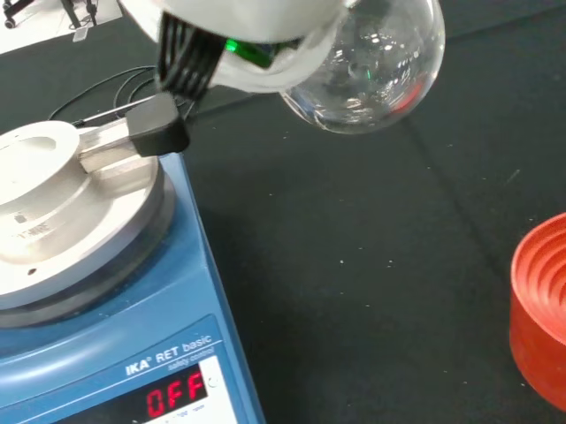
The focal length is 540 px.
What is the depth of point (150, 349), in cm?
26.3
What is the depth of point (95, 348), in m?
0.269
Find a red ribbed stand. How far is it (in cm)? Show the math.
Location: (539, 261)
Edge pixels: (538, 226), (538, 391)
Apparent size = 391 - 226 = 165 px
Real size: about 7.9 cm
Depth = focal length * real size / apparent size = 540 * 7.9 / 165 = 25.9 cm
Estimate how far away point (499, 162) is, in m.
0.385
